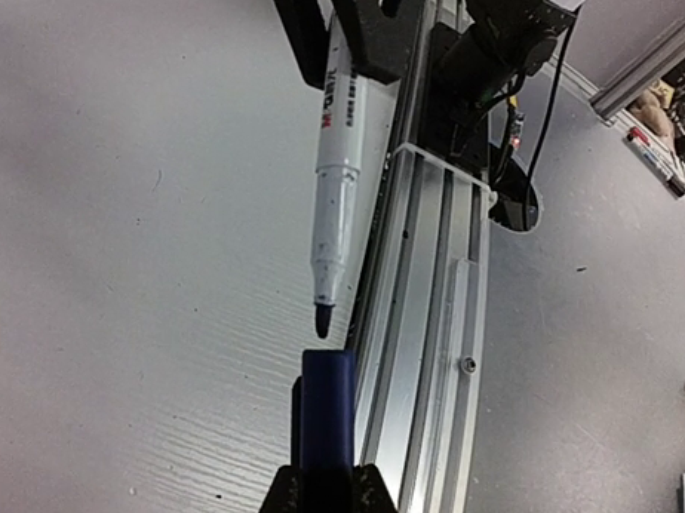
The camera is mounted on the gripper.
Point (74, 97) — depth?
Approximately 29.7 centimeters
Tell me if point (449, 449) is farther away than point (632, 500). Write 1 for yes and 0 for no.
0
Tell me by how much point (469, 162) is farther from the camera than point (184, 292).
Approximately 14.3 centimeters
